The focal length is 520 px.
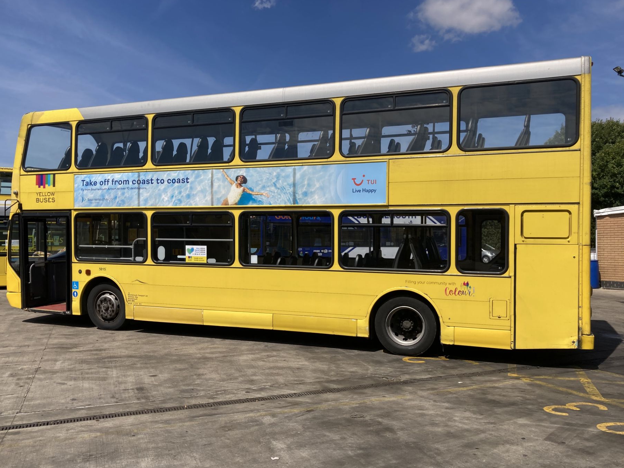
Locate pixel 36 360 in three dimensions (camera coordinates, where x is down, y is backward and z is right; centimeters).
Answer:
(190, -770, -416)

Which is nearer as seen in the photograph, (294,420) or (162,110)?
(294,420)

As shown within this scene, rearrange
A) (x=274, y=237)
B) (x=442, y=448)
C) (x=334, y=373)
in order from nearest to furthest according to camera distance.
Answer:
(x=442, y=448) < (x=334, y=373) < (x=274, y=237)

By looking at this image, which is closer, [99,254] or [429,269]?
[429,269]

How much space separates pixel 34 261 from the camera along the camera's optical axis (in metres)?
10.9

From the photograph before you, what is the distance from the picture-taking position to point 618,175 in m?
36.7

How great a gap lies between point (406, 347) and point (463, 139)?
3310mm

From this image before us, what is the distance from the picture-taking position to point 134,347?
8.73m

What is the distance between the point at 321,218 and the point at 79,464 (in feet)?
17.0

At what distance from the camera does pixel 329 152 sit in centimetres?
835

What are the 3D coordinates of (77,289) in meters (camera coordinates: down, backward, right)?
(1.12, -10.21, -4.68)

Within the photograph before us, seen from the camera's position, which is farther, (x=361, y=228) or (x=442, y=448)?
(x=361, y=228)

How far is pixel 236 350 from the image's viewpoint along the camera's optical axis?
8558 mm

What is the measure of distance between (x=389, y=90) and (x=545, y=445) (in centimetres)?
543

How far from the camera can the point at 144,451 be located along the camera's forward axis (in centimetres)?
443

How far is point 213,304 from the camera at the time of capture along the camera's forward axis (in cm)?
923

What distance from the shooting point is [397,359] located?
8.03 meters

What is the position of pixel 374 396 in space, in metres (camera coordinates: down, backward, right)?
(1.92, -6.12, 0.74)

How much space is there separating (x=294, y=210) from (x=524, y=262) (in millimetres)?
3615

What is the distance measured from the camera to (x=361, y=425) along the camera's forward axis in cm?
512

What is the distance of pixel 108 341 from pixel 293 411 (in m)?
5.07

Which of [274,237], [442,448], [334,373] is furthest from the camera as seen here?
[274,237]

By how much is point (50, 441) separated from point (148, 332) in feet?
18.1
